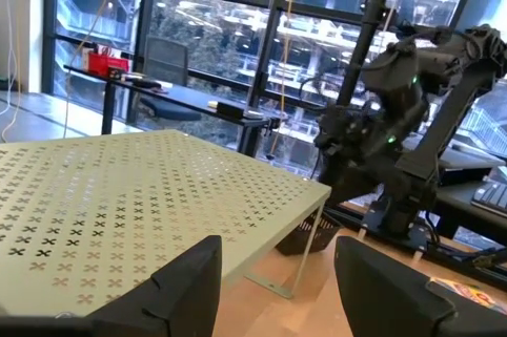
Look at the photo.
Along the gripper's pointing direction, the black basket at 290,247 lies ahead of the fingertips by 37.7 centimetres.
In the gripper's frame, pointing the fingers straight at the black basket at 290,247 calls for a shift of 5.9 centimetres to the right and 20.8 centimetres down.
